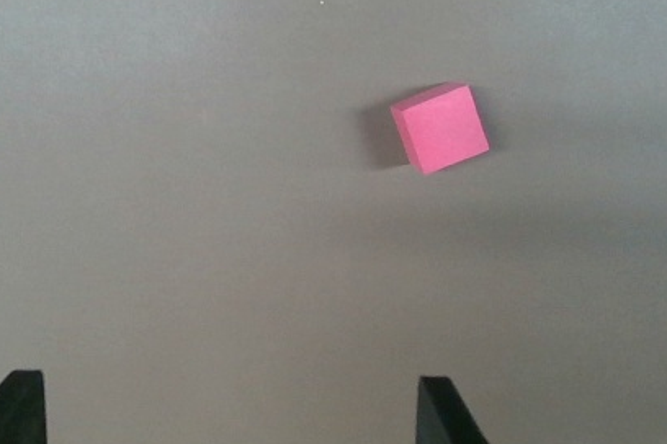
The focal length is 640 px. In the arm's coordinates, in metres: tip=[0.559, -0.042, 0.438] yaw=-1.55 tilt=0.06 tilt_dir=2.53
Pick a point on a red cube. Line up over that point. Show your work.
Red cube: pixel (440, 128)
Spot straight below the gripper: (277, 174)
Error right in the image ≈ 0.139 m
Error up in the image ≈ 0.045 m
Image right, in the arm's axes = (cos(yaw), sin(yaw)) = (cos(-1.55), sin(-1.55)) = (0.021, -1.000)
Image up, in the arm's axes = (-sin(yaw), cos(yaw)) = (1.000, 0.021)
Move = error right × image right + error up × image up = 0.139 × (0.021, -1.000) + 0.045 × (1.000, 0.021) = (0.048, -0.138) m
New position = tip + move = (0.559, -0.042) + (0.048, -0.138) = (0.607, -0.180) m
Distance to move = √(0.048² + (-0.138)²) = 0.146 m
Lined up already (within 0.02 m)? 0.146 ≥ 0.02, so no
